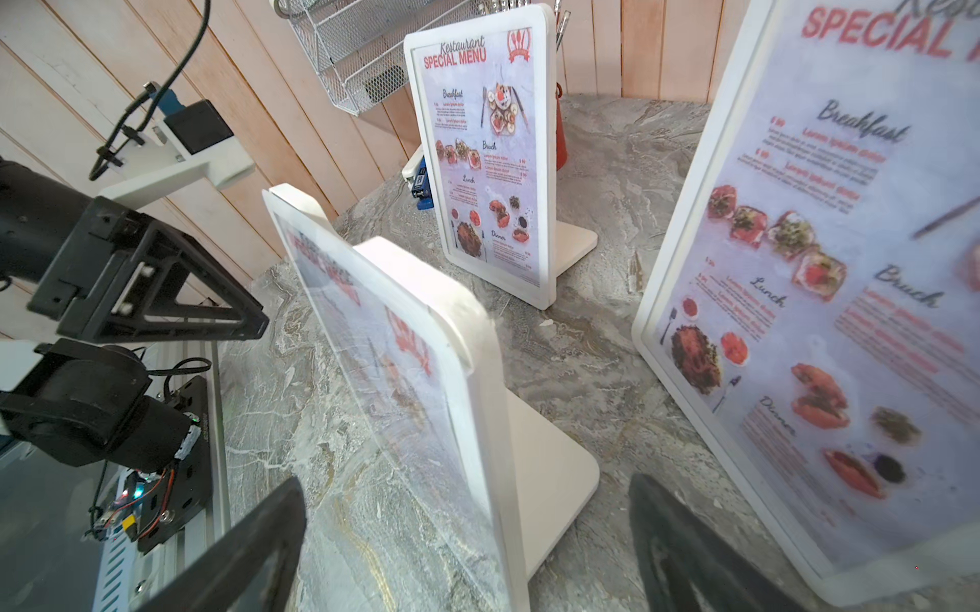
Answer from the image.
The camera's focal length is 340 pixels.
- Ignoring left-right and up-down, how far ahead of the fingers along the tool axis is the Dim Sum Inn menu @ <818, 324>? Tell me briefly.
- 6.3 cm from the fingertips.
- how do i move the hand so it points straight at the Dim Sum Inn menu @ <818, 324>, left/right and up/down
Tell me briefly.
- Go 14.5 cm right and 1.6 cm up.
